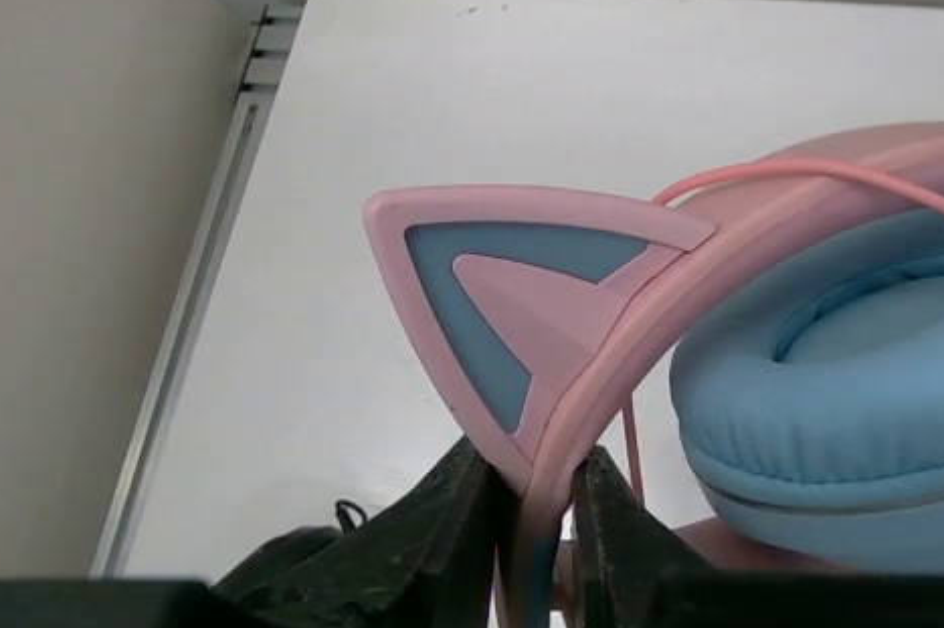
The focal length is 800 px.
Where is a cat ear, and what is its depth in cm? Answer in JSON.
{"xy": [510, 279], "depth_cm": 12.3}
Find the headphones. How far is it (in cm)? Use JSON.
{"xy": [940, 364], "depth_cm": 12.8}
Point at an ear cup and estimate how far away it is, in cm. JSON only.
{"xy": [922, 398], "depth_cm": 12.6}
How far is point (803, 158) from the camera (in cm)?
13.1
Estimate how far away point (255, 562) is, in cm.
41.8
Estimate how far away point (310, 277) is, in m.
0.535
